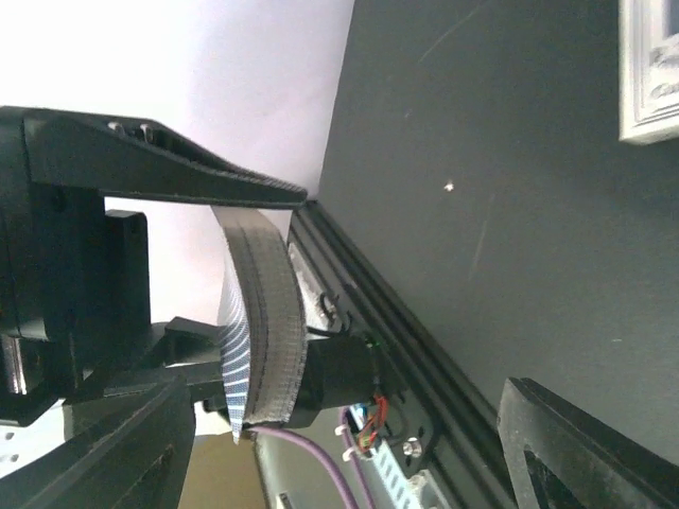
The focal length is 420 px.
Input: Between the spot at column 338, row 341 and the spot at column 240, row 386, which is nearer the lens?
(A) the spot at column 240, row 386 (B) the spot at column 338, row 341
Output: (A) the spot at column 240, row 386
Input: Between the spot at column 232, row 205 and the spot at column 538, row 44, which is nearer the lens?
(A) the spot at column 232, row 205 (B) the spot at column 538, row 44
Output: (A) the spot at column 232, row 205
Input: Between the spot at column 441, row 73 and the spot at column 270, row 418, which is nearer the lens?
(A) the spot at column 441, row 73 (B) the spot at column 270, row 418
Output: (B) the spot at column 270, row 418
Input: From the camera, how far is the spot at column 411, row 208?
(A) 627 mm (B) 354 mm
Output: (B) 354 mm
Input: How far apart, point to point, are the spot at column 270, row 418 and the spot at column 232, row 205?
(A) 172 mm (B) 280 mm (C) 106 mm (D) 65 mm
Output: (D) 65 mm
